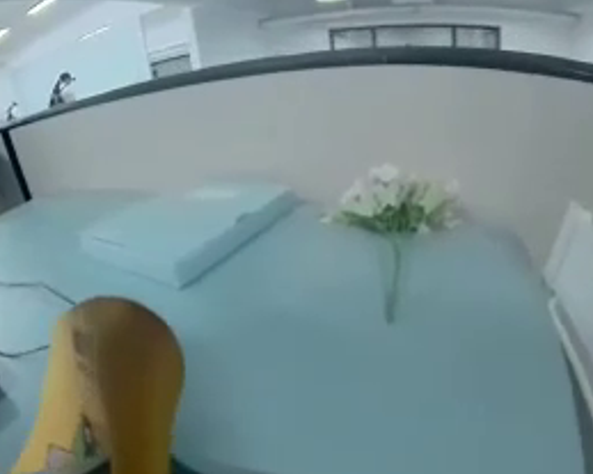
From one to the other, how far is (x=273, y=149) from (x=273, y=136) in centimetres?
2.7

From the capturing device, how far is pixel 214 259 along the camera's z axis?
1.556ft

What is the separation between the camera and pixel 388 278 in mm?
460

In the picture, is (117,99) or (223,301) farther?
(117,99)

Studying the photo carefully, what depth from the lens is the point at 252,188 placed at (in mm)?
649

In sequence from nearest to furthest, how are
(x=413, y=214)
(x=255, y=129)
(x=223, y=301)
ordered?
(x=223, y=301), (x=413, y=214), (x=255, y=129)

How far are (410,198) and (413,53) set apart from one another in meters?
0.24

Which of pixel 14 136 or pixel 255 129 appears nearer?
pixel 255 129

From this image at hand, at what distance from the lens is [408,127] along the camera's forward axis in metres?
0.60

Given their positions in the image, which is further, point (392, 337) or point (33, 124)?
point (33, 124)

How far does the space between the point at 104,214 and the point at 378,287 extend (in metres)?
0.58

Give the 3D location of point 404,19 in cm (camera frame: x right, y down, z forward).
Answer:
(206.7, -365.2, 591.7)

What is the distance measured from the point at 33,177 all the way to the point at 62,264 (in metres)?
0.71

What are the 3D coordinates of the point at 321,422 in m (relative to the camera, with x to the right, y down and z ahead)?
(0.029, 0.146, 0.268)

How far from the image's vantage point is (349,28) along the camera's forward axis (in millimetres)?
6077

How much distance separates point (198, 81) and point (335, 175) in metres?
0.33

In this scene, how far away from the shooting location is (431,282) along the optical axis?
0.46m

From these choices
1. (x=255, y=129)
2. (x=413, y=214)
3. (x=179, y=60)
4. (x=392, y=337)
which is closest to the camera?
(x=392, y=337)

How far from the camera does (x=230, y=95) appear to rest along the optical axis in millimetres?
663

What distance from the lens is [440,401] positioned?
0.29 m

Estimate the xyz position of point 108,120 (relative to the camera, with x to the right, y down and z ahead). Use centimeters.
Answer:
(-44.0, -30.9, 75.9)

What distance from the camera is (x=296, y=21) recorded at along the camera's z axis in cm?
597.2

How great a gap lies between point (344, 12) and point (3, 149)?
6.48 meters
